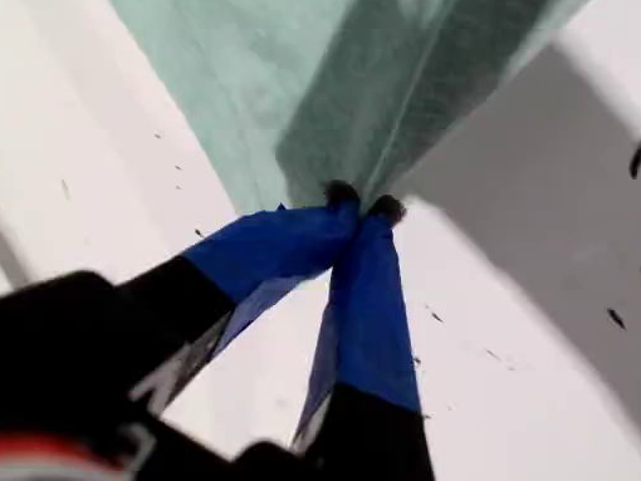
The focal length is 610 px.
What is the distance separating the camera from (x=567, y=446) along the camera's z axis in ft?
0.643

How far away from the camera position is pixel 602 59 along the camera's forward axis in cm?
13.8

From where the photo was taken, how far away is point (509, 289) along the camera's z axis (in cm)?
18.0

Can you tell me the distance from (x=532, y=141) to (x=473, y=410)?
0.101 metres

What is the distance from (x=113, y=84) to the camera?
235mm

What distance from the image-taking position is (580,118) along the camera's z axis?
14.6cm

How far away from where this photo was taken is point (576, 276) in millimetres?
167

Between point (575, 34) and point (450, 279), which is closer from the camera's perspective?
point (575, 34)

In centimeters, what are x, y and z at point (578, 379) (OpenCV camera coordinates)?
(7.7, 4.2, 18.2)

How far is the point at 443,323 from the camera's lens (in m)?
0.201

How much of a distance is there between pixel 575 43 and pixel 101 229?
221mm

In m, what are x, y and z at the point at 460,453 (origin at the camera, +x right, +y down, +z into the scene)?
(0.052, 0.079, 0.225)

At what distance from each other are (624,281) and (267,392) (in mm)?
167

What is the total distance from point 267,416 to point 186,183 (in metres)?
0.116

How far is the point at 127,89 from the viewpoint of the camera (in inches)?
9.12

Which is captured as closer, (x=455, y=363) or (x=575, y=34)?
(x=575, y=34)

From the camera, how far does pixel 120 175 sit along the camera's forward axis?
0.857 ft

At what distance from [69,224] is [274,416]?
13.3cm

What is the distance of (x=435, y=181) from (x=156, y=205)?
5.08 inches

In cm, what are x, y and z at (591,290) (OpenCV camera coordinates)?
(7.4, 1.4, 16.6)
